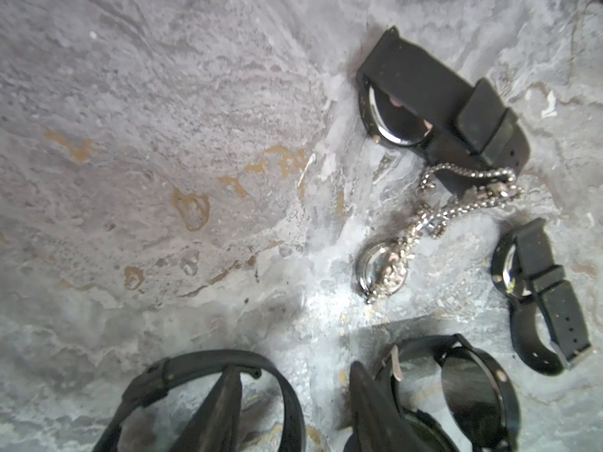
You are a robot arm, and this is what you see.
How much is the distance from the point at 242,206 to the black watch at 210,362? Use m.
That's roughly 0.062 m.
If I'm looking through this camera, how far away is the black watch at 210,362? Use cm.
Looks like 10.3 cm.
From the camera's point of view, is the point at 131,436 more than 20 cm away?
no
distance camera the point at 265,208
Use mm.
Around 107 mm.
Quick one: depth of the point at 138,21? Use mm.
Somewhere near 86 mm.
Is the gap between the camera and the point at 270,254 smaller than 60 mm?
no
